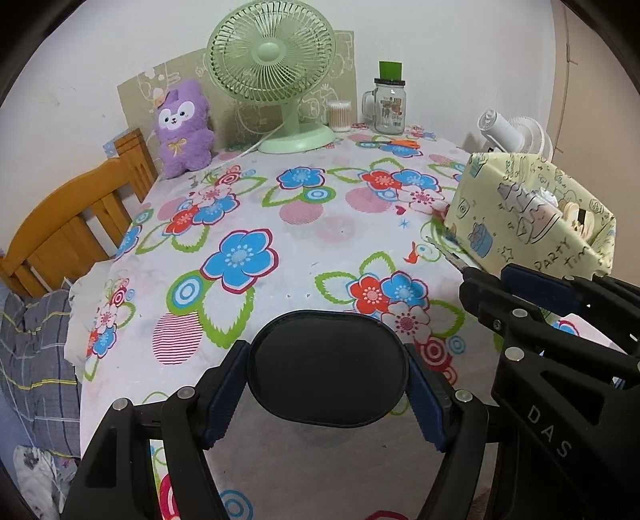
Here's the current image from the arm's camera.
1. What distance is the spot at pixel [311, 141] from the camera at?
roughly 43.6 centimeters
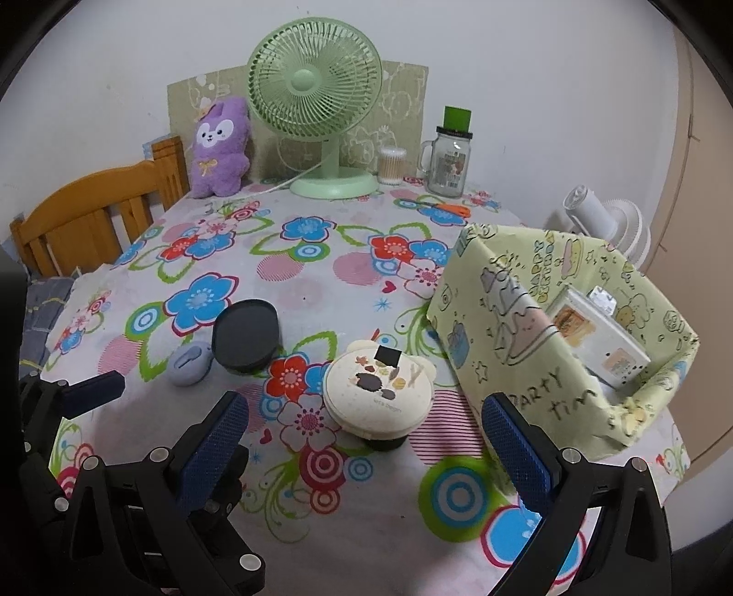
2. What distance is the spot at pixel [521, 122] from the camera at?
roughly 50.5 centimeters
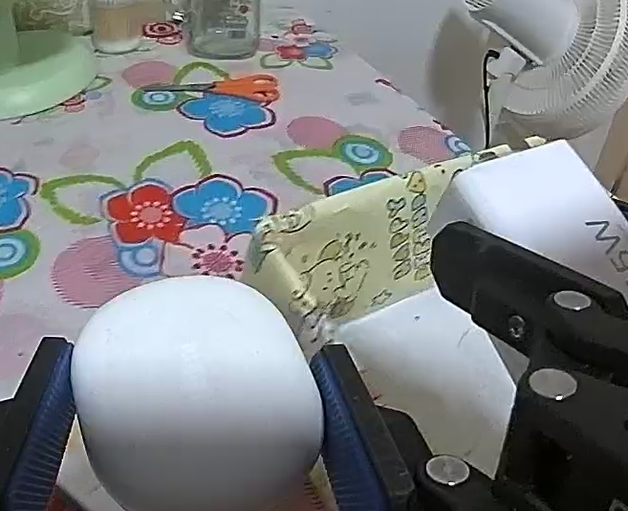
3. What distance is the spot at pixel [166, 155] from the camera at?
roughly 44.5 centimeters
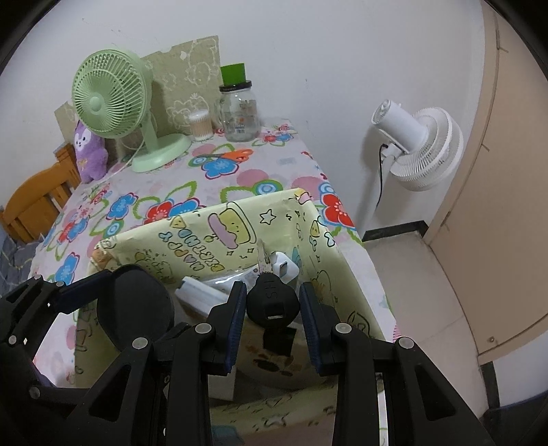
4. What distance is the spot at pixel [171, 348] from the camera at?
roughly 6.8 centimeters
